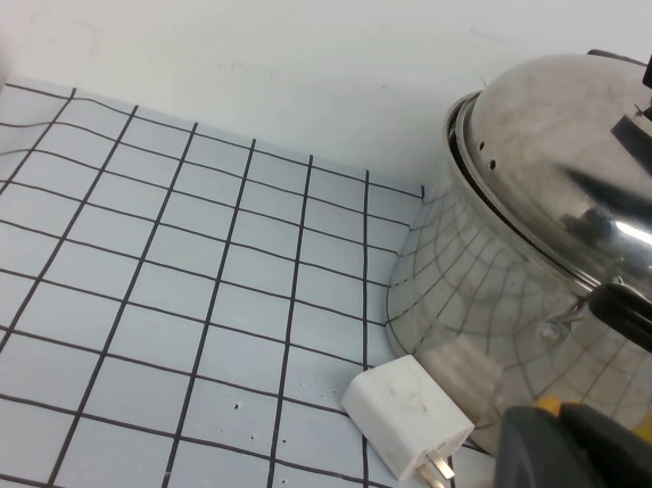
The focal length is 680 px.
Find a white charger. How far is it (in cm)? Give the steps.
Pixel: (407, 414)
Endpoints: (377, 452), (445, 392)
Size in the image = √((445 - 377)² + (452 - 392)²) = 91 px
True size ≈ 5.6 cm
Depth = focal length × true size / size in the image = 680 × 5.6 / 91 = 41.8 cm
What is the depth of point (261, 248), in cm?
53.8
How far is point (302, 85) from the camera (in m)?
0.596
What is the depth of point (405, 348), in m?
0.472
